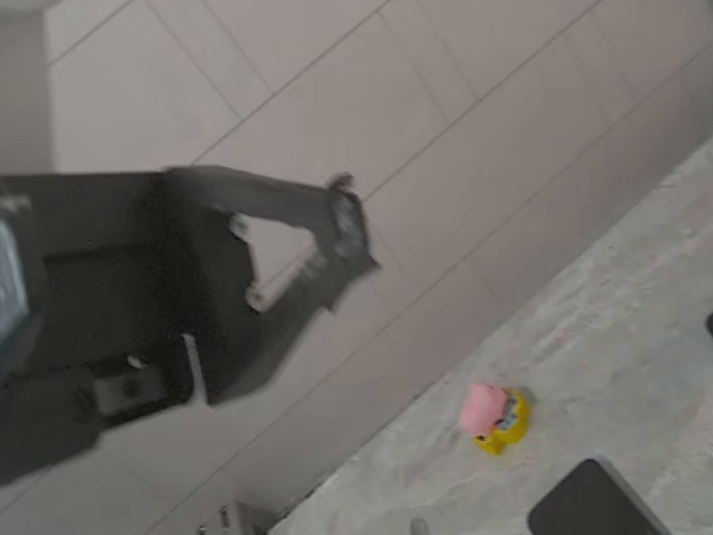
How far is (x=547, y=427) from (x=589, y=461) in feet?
0.216

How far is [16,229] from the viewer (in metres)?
0.126

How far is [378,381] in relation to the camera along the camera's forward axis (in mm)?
812

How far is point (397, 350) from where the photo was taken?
2.635 ft

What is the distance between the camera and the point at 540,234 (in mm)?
791

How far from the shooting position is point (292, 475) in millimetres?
833

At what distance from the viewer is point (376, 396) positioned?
819mm

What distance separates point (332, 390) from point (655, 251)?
14.42 inches

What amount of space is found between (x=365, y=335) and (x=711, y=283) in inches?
14.01

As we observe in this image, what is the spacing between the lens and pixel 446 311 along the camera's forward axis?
79.9 cm

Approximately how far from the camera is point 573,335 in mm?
666

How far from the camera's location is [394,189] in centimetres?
73.2

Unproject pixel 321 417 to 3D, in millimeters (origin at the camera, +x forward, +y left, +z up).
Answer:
(813, 33, -150)

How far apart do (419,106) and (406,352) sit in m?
0.257

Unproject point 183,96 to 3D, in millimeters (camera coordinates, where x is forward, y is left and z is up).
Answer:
(647, 148, 142)

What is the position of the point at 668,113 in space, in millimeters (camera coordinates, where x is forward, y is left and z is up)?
(772, -358, 162)
